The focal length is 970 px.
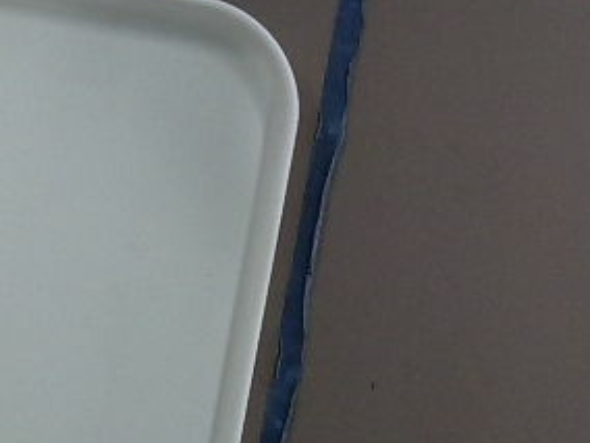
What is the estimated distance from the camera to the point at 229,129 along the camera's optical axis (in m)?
0.317

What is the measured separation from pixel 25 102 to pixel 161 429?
0.369ft

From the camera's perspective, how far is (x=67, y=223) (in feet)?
1.046

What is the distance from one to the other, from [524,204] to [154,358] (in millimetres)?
130

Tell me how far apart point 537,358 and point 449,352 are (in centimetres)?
2.9

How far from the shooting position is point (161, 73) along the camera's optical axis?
31.9 centimetres

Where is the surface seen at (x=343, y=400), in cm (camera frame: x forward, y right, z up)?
(31.4, 1.6, -5.9)

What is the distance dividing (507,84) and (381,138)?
0.045m

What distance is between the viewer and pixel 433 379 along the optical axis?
313 millimetres

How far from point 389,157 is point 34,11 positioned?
0.121 meters

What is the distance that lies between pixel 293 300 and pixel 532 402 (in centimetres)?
8.6

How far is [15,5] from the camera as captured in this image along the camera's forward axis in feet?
1.056

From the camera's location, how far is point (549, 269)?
312 mm

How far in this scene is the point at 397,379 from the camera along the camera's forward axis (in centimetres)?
31.3

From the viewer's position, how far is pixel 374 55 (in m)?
0.318

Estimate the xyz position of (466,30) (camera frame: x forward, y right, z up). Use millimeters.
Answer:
(317, 56, 63)

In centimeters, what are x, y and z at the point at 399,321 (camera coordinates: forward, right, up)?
(31.4, 3.4, -3.3)

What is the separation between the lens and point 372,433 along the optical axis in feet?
1.027
